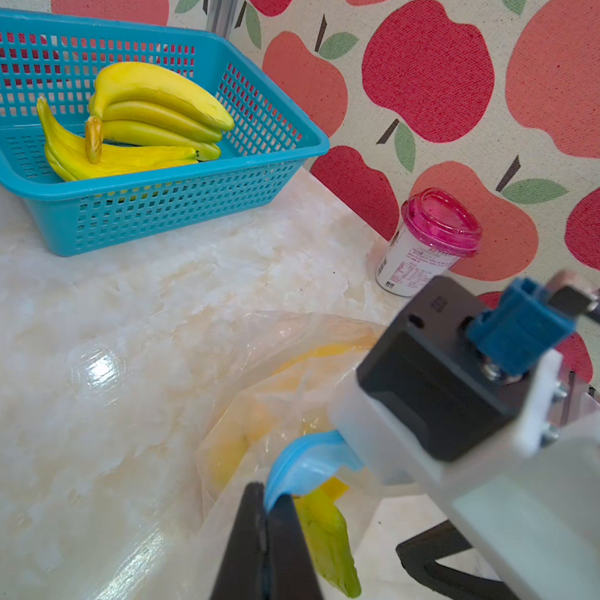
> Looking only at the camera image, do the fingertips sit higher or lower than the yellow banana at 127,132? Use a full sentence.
The fingertips are lower in the camera image.
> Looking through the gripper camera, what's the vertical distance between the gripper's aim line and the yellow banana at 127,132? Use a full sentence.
In the wrist view, the vertical jog that puts the tool tip in line with the yellow banana at 127,132 is 43 millimeters up.
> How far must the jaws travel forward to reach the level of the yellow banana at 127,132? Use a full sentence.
Looking down the gripper's axis, the fingertips are behind the yellow banana at 127,132 by 416 millimeters.
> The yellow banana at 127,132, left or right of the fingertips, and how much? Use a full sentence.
Measured sideways from the fingers, the position of the yellow banana at 127,132 is 167 millimeters to the left.
